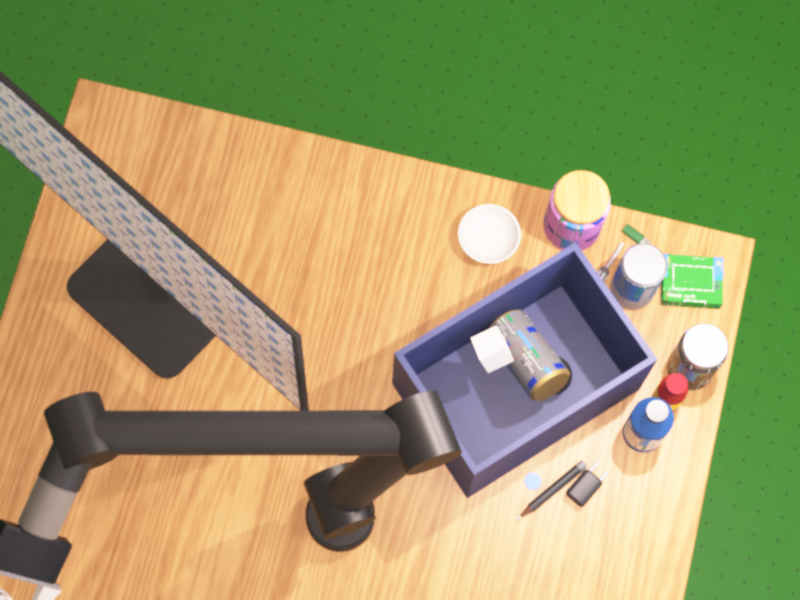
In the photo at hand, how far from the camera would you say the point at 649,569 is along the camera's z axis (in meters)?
2.60

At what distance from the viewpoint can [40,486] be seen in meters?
2.32

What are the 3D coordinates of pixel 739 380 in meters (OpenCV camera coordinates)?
(0.628, 0.149, 3.409)

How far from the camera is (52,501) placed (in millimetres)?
2316

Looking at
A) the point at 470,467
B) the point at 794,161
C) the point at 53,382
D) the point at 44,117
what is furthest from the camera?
the point at 794,161

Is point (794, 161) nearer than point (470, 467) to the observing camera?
No

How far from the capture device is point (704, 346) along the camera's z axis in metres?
2.57

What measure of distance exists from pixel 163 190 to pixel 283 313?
0.26 metres

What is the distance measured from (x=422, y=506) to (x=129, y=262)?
560 mm

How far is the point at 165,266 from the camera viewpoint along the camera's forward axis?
95.21 inches

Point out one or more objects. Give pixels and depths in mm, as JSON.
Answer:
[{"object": "block", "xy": [492, 349], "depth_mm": 2547}, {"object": "marker", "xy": [554, 488], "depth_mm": 2622}]

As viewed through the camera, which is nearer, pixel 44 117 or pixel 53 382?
pixel 44 117

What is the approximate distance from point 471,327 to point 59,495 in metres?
0.64

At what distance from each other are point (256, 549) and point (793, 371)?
4.127 feet

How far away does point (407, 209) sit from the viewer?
2754 mm

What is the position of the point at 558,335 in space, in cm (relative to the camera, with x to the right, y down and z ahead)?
(23.2, 5.2, 269.9)

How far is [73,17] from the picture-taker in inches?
141.36

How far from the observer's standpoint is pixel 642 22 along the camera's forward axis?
142.34 inches
